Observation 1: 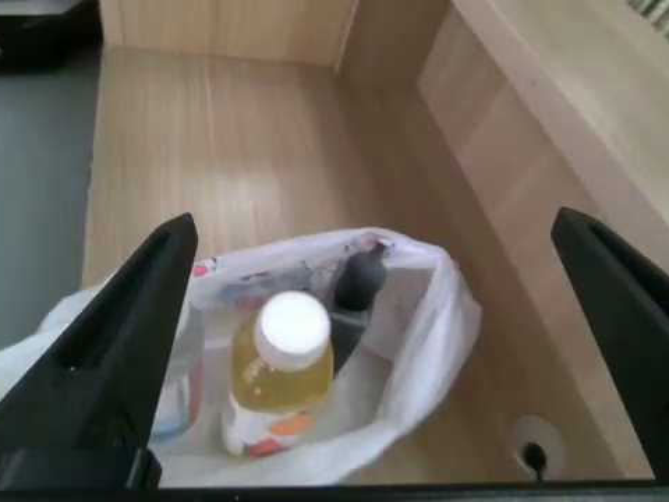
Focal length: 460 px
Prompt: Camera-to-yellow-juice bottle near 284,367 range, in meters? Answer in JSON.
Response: {"estimate_m": 0.250}

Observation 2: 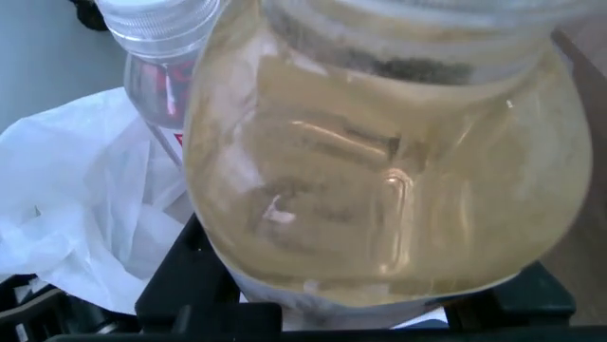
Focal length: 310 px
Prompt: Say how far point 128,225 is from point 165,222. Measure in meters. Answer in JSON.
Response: {"estimate_m": 0.029}

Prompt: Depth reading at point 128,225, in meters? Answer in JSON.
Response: {"estimate_m": 0.251}

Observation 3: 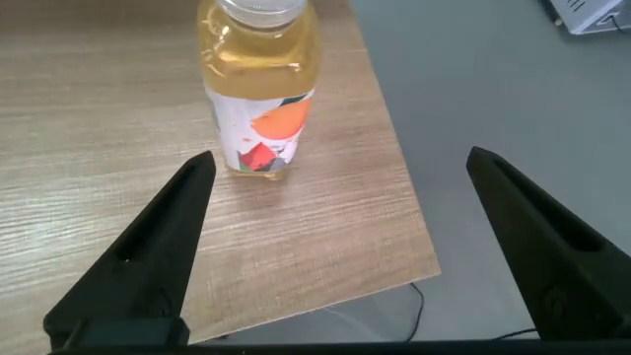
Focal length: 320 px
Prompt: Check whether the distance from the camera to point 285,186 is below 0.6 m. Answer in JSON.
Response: {"estimate": true}

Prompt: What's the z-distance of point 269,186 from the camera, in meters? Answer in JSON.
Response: {"estimate_m": 0.256}

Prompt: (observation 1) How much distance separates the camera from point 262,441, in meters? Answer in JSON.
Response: {"estimate_m": 0.311}

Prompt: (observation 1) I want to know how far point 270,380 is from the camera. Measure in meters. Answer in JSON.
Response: {"estimate_m": 0.261}

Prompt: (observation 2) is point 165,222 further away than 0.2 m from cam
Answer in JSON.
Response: {"estimate": true}

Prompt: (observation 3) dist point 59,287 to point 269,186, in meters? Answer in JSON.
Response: {"estimate_m": 0.150}

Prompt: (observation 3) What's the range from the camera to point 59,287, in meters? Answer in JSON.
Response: {"estimate_m": 0.202}

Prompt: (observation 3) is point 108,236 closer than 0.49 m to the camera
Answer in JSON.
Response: {"estimate": true}

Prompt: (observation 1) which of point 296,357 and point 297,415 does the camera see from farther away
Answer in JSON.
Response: {"estimate": "point 297,415"}

